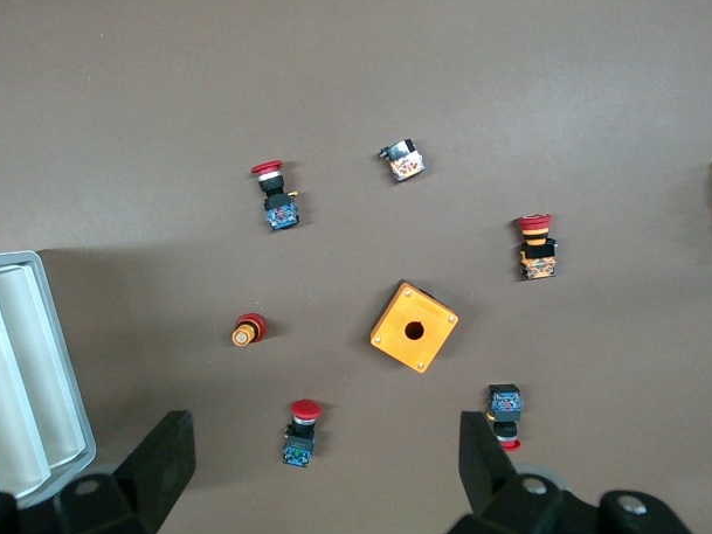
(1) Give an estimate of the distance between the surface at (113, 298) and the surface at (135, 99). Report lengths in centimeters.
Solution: 24.7 cm
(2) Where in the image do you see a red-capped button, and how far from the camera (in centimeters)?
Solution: (299, 431), 57.1 cm
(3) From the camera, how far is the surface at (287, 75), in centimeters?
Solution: 53.9 cm
